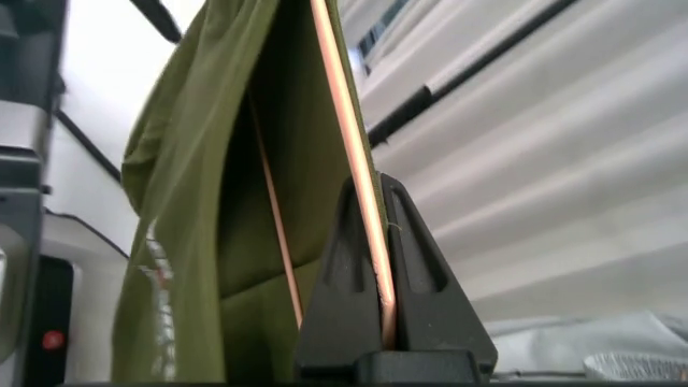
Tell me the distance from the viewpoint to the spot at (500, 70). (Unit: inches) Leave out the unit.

46.6

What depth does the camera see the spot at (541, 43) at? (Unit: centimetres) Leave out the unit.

109.5

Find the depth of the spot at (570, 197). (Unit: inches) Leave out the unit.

38.0

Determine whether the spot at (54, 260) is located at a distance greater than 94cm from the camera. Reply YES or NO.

NO.

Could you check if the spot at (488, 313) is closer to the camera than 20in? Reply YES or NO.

NO.

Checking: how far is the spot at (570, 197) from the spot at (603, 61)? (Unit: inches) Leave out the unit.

15.5

